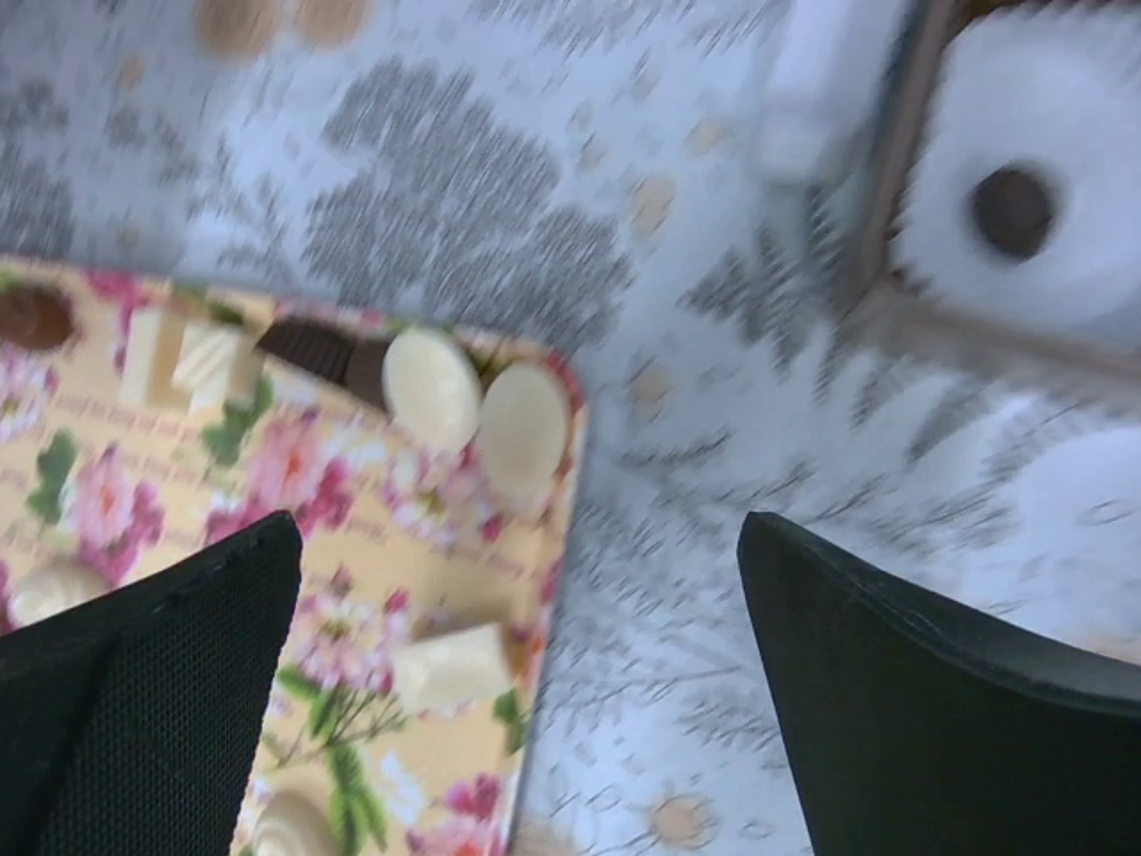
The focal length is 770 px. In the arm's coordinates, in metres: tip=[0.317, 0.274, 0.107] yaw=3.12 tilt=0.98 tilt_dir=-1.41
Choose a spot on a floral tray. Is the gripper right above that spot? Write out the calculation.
Floral tray: pixel (91, 480)
Going straight down, the gripper lands at: (605, 519)
Gap right in the picture: about -0.197 m
Gap up in the picture: about 0.015 m
Picture right, in the arm's axes = (cos(yaw), sin(yaw)) = (cos(3.12), sin(3.12)) = (-1.000, 0.022)
Picture up, in the arm's axes = (-sin(yaw), cos(yaw)) = (-0.022, -1.000)
Move = gap right * picture right + gap up * picture up = -0.197 * (-1.000, 0.022) + 0.015 * (-0.022, -1.000) = (0.197, -0.019) m
Target = tip + move = (0.317, 0.274) + (0.197, -0.019) = (0.514, 0.255) m
Distance to move = sqrt(0.197^2 + (-0.019)^2) = 0.198 m
Lined up (within 0.02 m)? 0.198 >= 0.02, so no
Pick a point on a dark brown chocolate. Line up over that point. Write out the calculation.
Dark brown chocolate: pixel (305, 343)
Going straight down, the gripper lands at: (605, 519)
Gap right in the picture: about -0.094 m
Gap up in the picture: about 0.058 m
Picture right, in the arm's axes = (cos(yaw), sin(yaw)) = (cos(3.12), sin(3.12)) = (-1.000, 0.022)
Picture up, in the arm's axes = (-sin(yaw), cos(yaw)) = (-0.022, -1.000)
Move = gap right * picture right + gap up * picture up = -0.094 * (-1.000, 0.022) + 0.058 * (-0.022, -1.000) = (0.093, -0.060) m
Target = tip + move = (0.317, 0.274) + (0.093, -0.060) = (0.410, 0.214) m
Distance to move = sqrt(0.093^2 + (-0.060)^2) = 0.111 m
Lined up before moving (within 0.02 m)? 0.111 >= 0.02, so no
